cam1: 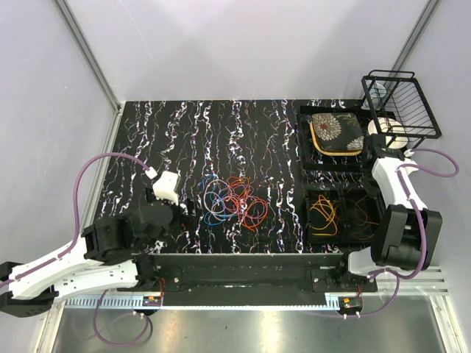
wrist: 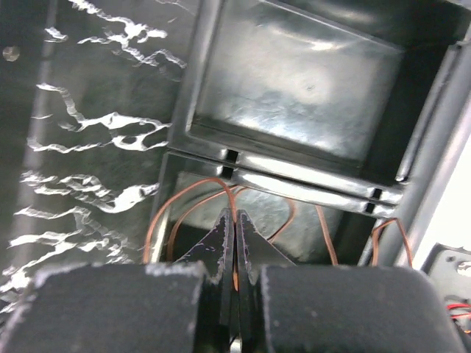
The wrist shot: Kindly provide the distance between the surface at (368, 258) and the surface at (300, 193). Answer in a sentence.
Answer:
It's about 0.105 meters.
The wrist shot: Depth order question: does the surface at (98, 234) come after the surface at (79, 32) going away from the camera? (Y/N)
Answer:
Y
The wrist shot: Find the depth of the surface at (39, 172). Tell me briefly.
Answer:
0.222 meters, roughly.
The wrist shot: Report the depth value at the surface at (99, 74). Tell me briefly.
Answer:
Roughly 0.209 meters.
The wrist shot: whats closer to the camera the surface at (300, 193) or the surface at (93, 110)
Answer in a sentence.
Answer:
The nearer one is the surface at (300, 193).
